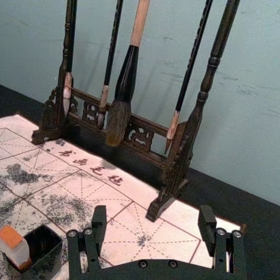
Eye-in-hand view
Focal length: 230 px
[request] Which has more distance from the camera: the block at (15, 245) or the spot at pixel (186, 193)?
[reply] The spot at pixel (186, 193).
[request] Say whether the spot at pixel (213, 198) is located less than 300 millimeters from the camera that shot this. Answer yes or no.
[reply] No.
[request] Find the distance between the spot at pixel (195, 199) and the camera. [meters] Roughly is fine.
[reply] 0.35 meters.
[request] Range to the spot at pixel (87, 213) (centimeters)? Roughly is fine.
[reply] 28 centimeters.
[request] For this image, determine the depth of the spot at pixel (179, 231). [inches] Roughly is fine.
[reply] 11 inches.
